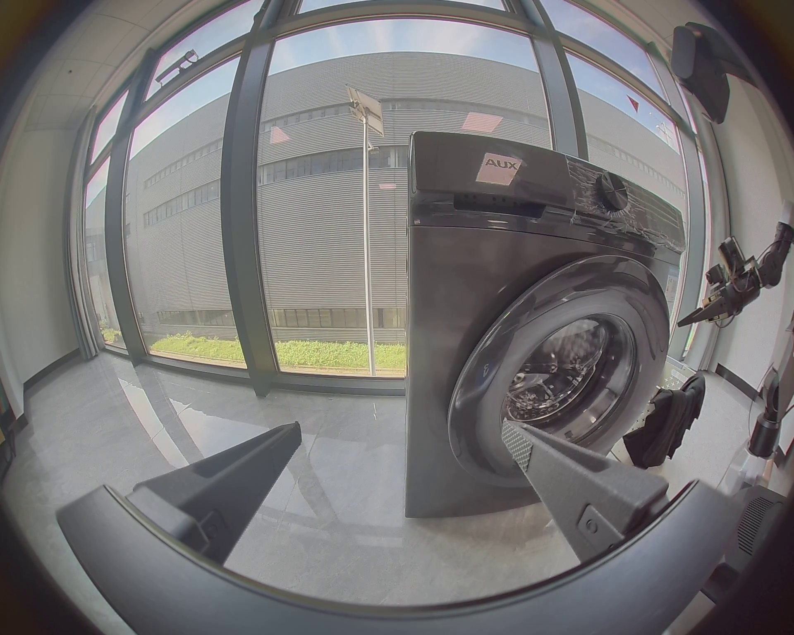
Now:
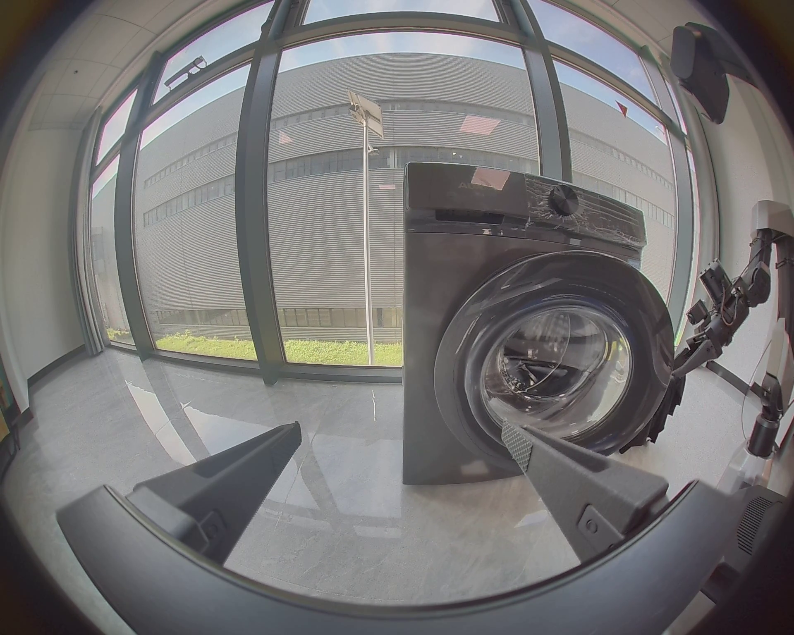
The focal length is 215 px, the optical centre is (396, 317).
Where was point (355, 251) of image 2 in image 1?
[354, 251]
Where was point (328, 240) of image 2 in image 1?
[322, 240]
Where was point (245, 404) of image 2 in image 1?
[235, 417]
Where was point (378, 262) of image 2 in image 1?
[379, 262]
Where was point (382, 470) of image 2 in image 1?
[382, 498]
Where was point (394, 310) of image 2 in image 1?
[396, 311]
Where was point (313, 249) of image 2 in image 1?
[306, 250]
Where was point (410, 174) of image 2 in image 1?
[416, 147]
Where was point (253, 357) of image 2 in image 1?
[244, 365]
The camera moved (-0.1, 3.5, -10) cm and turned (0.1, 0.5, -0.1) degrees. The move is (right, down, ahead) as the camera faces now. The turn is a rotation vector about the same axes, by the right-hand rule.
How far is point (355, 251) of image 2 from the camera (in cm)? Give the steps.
Match in image 1: (354, 251)
Lens distortion: small
With the camera's turn undone = (354, 251) rotated by (-0.1, -0.5, 0.1) degrees = (352, 251)
Disparity in x = 352 - 355 = -3 px, too small to triangulate
Estimated depth ≈ 99.7 cm
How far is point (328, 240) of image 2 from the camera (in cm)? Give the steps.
Match in image 1: (322, 240)
Lens distortion: small
With the camera's turn undone = (322, 240) rotated by (-0.1, -0.5, 0.1) degrees = (320, 240)
Disparity in x = 320 - 328 = -8 px, too small to triangulate
Estimated depth ≈ 98.4 cm
